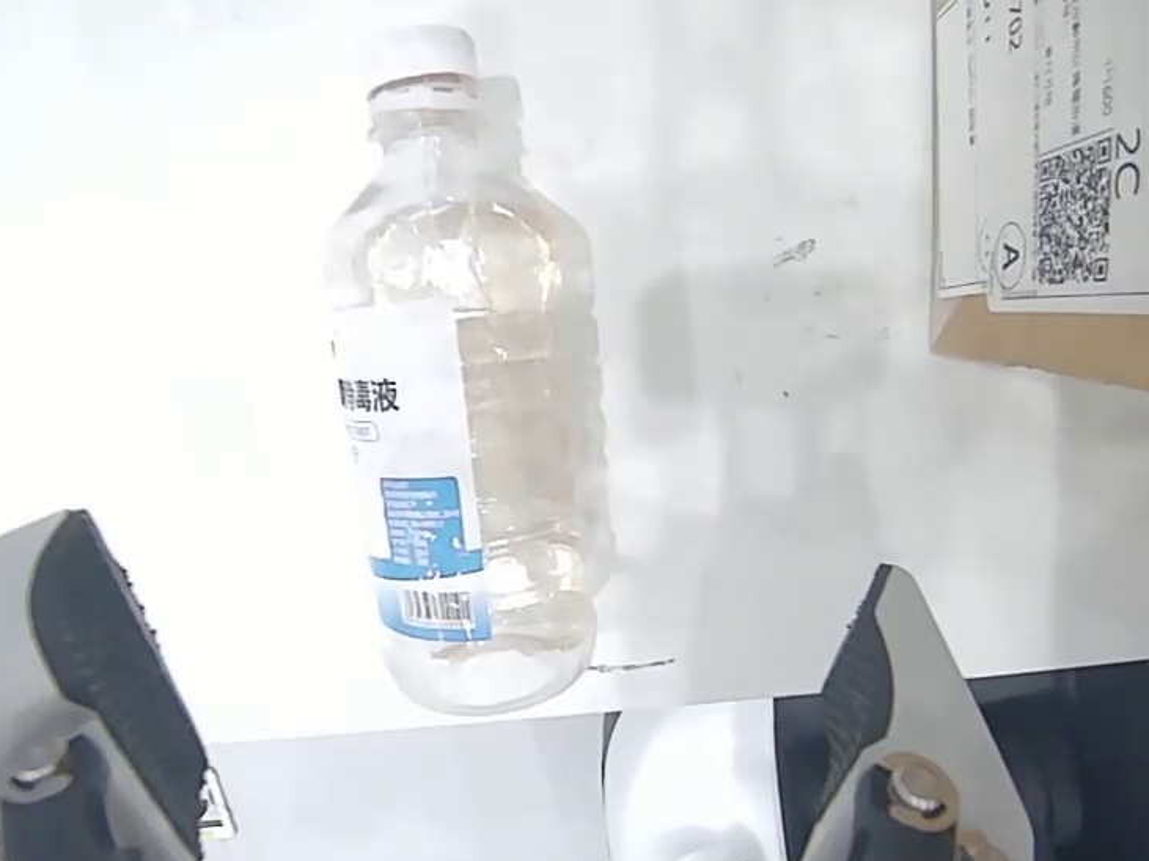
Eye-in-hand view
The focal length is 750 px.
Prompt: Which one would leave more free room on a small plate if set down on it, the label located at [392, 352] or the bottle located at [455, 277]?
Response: the label

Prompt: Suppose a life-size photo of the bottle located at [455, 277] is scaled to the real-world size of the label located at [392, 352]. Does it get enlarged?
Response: no

